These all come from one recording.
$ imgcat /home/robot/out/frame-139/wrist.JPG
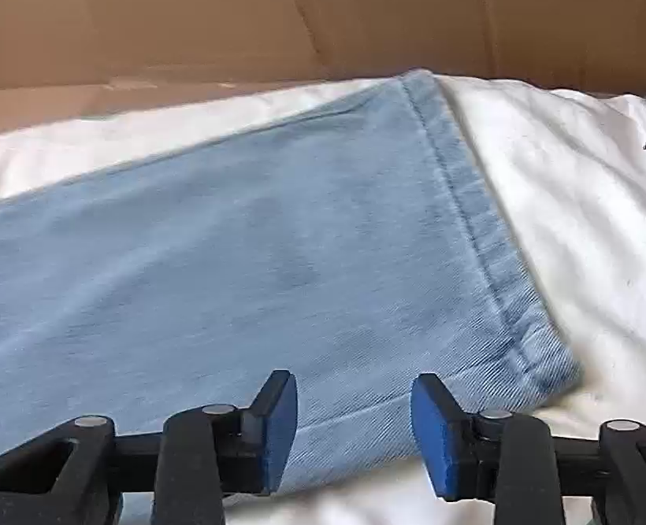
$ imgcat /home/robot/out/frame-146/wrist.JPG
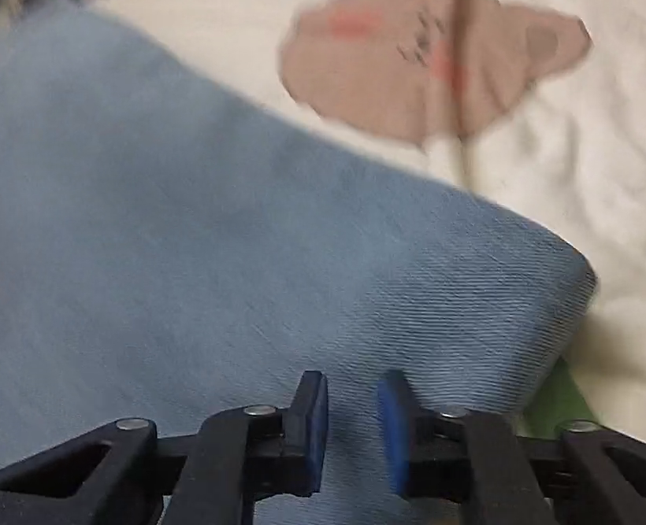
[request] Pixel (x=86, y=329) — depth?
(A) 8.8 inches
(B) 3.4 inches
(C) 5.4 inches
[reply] (A) 8.8 inches
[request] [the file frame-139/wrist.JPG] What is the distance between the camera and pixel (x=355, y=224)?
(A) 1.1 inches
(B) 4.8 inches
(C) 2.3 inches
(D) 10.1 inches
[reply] (D) 10.1 inches
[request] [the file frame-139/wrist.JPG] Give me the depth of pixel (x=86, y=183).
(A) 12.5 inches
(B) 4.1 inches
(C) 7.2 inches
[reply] (A) 12.5 inches
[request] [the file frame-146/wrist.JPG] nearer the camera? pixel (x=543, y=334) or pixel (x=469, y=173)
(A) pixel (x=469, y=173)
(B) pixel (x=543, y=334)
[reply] (B) pixel (x=543, y=334)
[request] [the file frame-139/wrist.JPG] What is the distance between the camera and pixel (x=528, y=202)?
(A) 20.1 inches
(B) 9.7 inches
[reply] (B) 9.7 inches
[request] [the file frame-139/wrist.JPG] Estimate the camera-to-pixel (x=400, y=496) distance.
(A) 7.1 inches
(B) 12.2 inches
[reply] (A) 7.1 inches
